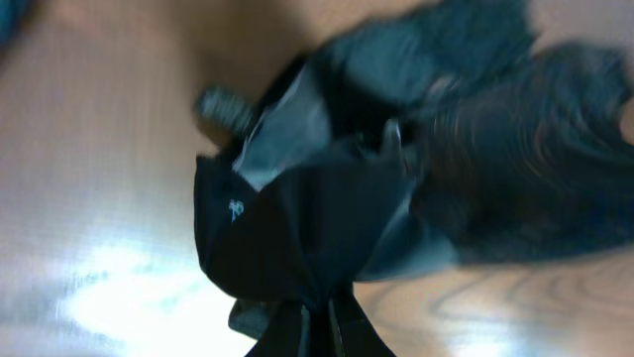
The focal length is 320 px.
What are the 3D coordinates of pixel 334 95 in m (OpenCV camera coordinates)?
(0.015, -0.083, 0.321)

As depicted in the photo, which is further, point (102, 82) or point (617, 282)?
point (617, 282)

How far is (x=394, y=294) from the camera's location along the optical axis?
0.375m

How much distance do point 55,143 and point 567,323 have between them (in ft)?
2.356

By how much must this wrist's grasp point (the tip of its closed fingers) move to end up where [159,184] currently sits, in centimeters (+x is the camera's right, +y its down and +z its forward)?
(-13.2, -2.9, 17.3)

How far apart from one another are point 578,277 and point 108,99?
69.0 centimetres

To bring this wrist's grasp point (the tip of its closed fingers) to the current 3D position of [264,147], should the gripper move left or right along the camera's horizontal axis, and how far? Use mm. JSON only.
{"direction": "left", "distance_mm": 50}

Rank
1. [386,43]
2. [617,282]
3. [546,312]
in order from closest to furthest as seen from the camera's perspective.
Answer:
[386,43] → [546,312] → [617,282]

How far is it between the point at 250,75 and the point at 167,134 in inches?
3.47

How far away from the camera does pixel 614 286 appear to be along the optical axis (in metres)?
0.573

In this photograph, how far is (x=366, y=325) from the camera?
0.064 m

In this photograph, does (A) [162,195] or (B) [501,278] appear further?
(B) [501,278]

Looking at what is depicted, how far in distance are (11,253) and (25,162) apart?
0.067 meters

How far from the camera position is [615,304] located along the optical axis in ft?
1.901

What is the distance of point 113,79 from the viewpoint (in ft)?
0.818

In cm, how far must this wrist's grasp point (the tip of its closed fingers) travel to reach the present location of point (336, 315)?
2.8

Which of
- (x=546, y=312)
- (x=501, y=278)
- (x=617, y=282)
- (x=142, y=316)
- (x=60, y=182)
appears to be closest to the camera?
(x=60, y=182)

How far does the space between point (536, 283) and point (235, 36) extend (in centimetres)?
53.1

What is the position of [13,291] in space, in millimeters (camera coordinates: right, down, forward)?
(-224, 82, 234)

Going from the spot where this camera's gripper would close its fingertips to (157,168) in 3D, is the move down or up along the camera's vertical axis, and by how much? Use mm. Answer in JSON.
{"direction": "up", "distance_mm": 43}

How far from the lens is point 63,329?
0.247 m

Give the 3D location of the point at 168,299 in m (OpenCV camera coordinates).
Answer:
(-0.130, 0.104, 0.276)

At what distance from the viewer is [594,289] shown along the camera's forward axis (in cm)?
54.8

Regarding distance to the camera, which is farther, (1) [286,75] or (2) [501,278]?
(2) [501,278]

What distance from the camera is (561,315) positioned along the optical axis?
51.4cm

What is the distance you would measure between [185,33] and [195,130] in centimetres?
8.1

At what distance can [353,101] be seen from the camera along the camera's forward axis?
0.328m
